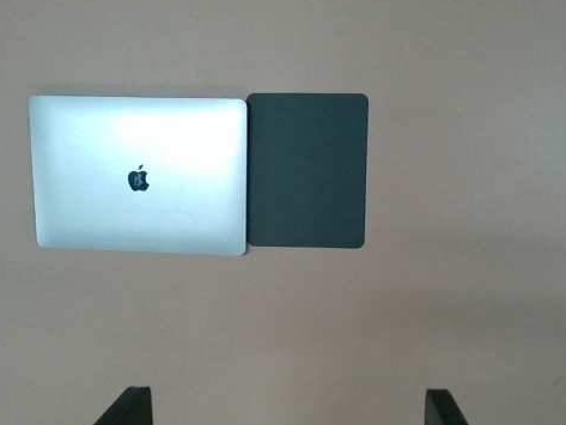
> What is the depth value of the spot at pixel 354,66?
I'd estimate 0.615 m.
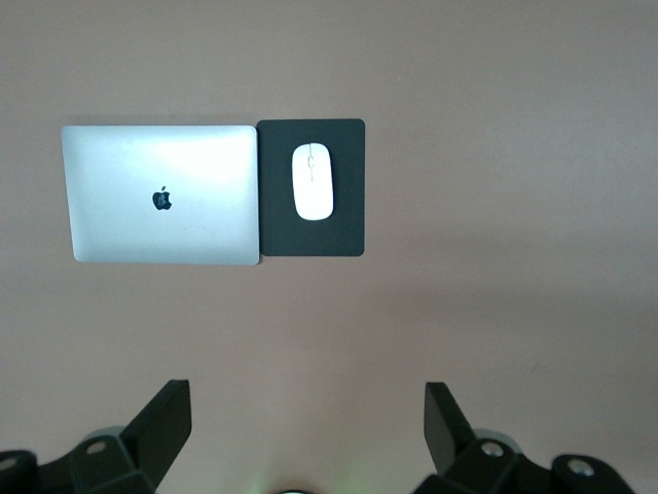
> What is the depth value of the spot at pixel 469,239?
I'd estimate 0.614 m.
